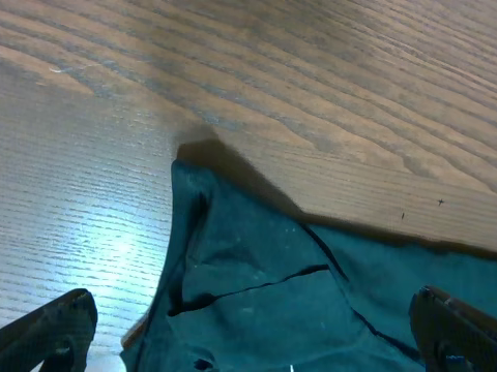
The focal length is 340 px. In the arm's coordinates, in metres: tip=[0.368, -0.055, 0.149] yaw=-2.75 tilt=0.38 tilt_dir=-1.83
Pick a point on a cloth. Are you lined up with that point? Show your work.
Cloth: pixel (285, 295)
Where the gripper would land: (203, 206)
Gap right in the picture ~ 0.060 m
Gap up in the picture ~ -0.070 m
Picture right, in the arm's axes = (cos(yaw), sin(yaw)) = (cos(-2.75), sin(-2.75)) = (-0.924, -0.382)
Picture up, in the arm's axes = (-sin(yaw), cos(yaw)) = (0.382, -0.924)
Move = gap right * picture right + gap up * picture up = 0.060 * (-0.924, -0.382) + (-0.070) * (0.382, -0.924) = (-0.082, 0.042) m
New position = tip + move = (0.368, -0.055) + (-0.082, 0.042) = (0.286, -0.013) m
Distance to move = sqrt((-0.082)**2 + 0.042**2) = 0.092 m
Lined up (within 0.02 m)? 0.092 >= 0.02, so no
